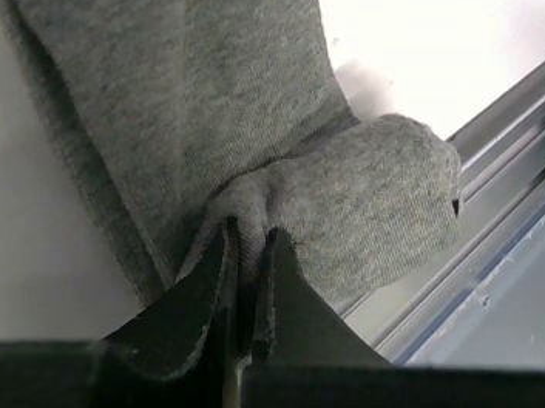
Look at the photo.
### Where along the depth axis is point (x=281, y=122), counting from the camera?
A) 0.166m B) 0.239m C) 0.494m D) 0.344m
A

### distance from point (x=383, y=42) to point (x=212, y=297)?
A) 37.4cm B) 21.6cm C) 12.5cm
C

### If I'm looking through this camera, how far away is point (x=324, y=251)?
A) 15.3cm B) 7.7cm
A

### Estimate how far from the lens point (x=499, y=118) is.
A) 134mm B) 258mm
B

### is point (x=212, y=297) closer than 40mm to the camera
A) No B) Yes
A

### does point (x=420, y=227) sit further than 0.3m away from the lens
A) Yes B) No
B

